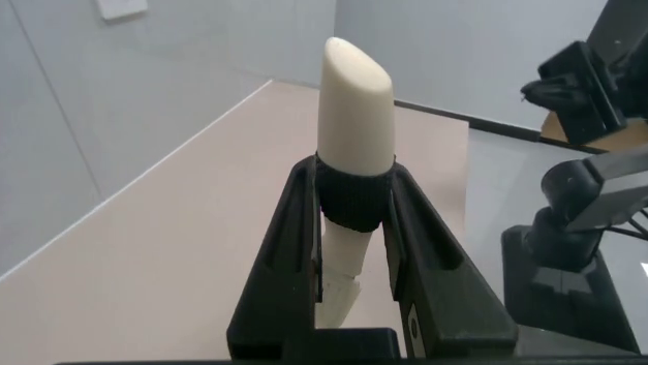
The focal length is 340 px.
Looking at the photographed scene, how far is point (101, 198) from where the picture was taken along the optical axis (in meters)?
0.584

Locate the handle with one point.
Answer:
[355, 89]

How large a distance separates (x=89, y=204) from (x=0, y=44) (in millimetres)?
260

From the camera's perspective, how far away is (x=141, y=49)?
589 mm

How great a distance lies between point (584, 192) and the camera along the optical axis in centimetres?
42.4

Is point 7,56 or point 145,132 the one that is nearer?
point 7,56

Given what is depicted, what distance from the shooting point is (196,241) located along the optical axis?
56.0cm

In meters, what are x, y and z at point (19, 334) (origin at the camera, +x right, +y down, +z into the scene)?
(-0.388, 0.193, 0.420)

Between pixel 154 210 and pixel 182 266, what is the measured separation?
15.7cm

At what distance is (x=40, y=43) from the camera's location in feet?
1.453

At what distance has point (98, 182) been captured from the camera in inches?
22.57

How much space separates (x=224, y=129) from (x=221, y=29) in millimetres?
238

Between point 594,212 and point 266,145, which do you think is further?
point 266,145

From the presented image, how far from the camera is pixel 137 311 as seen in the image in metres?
0.452

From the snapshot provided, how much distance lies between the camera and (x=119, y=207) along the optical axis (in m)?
0.618

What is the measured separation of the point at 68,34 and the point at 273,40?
2.070 feet

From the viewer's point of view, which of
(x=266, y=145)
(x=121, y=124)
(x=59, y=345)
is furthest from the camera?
(x=266, y=145)

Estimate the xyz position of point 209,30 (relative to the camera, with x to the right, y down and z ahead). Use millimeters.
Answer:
(-255, -337, 746)
